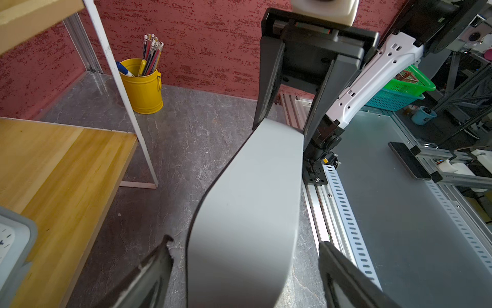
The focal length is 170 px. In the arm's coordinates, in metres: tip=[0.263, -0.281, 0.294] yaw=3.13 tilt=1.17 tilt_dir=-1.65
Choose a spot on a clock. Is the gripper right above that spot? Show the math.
Clock: pixel (247, 213)
Going straight down, the gripper lands at: (244, 250)
Error right in the image: about -0.005 m
Error up in the image: about 0.005 m
Image right, in the arm's axes = (cos(yaw), sin(yaw)) = (cos(3.13), sin(3.13)) = (-1.000, 0.012)
Image up, in the arm's axes = (-sin(yaw), cos(yaw)) = (-0.012, -1.000)
Move = error right * image right + error up * image up = -0.005 * (-1.000, 0.012) + 0.005 * (-0.012, -1.000) = (0.005, -0.005) m
Target = tip + move = (0.263, -0.281) + (0.005, -0.005) = (0.268, -0.286) m
Length of the move = sqrt(0.005^2 + (-0.005)^2) = 0.007 m
Lined up (within 0.02 m)? 0.007 < 0.02, so yes
